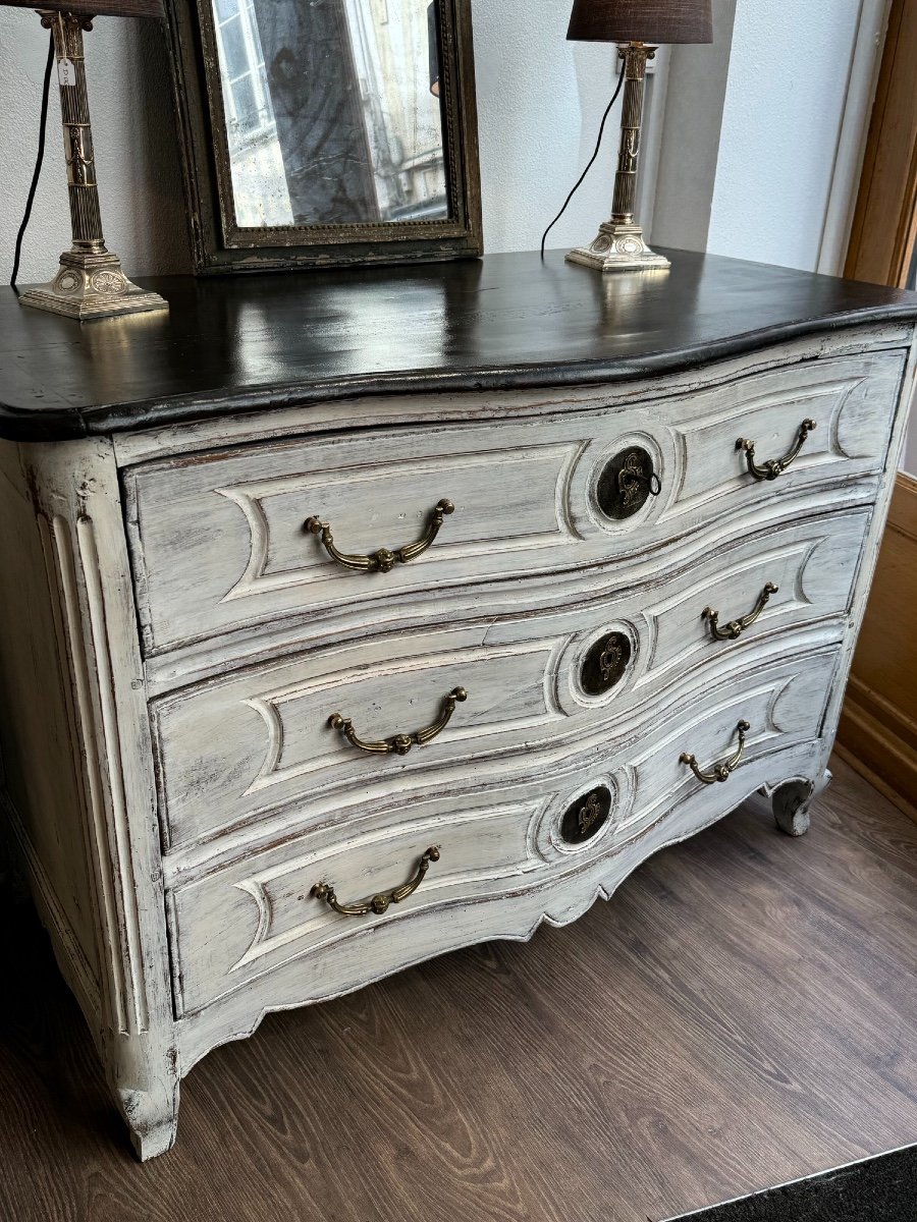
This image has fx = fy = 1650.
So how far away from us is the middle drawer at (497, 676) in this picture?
214 centimeters
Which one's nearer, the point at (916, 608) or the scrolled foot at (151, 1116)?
The scrolled foot at (151, 1116)
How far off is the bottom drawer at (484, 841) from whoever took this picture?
224 centimeters
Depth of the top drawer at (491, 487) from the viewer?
202 centimeters
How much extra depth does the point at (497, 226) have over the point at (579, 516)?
71 centimeters
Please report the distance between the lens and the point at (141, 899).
197 centimeters
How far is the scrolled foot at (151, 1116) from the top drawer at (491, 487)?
92 centimeters
